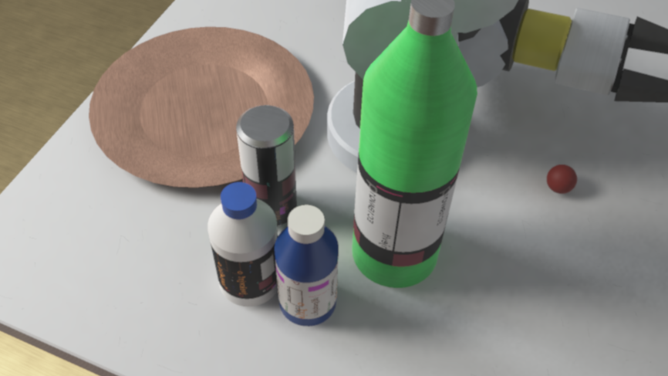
(1) How far away does the can @ (x=269, y=157) sit from the point where this was shot in cm? Return JSON.
Solution: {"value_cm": 66.9}
(2) Please report the distance between the lens and the ball @ (x=561, y=178). (in cm) Return JSON.
Solution: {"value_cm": 77.2}
(3) Depth estimate for the bottle @ (x=244, y=245), please. (in cm) Return JSON.
Solution: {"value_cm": 62.7}
(4) Which is farther from the spot the photo was taken from, the spot at (x=515, y=73) or the spot at (x=647, y=22)? Return JSON.
Solution: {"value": "spot at (x=515, y=73)"}
